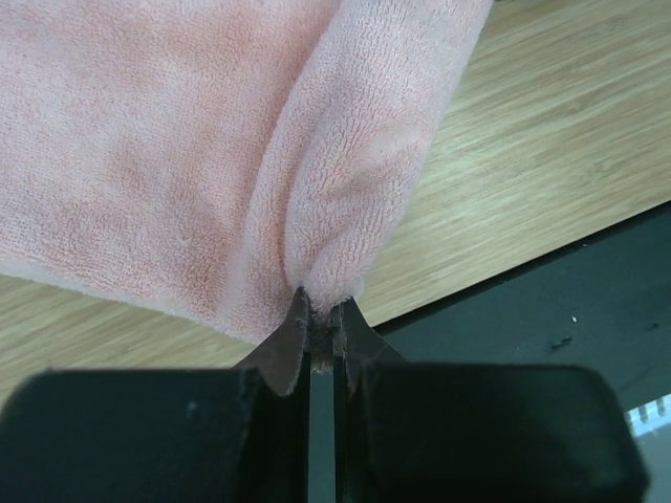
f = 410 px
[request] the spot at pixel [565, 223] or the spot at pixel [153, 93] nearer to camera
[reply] the spot at pixel [153, 93]
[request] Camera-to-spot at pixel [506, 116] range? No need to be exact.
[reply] around 189 mm
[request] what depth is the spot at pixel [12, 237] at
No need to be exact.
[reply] around 166 mm
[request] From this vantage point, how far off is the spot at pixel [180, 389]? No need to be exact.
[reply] around 33 mm
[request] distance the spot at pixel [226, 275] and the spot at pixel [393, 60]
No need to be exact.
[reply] around 109 mm
